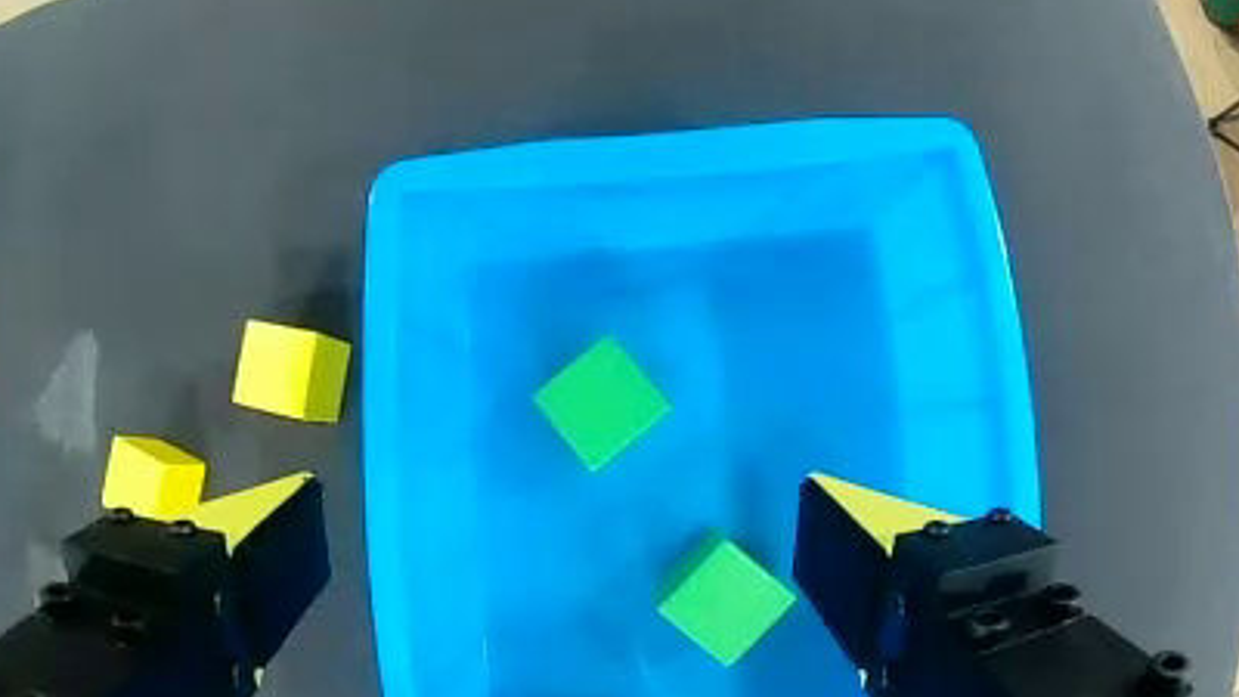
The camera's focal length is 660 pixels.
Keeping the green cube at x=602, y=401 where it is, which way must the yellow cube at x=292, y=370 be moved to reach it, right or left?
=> Right.
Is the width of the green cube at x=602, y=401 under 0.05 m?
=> Yes.
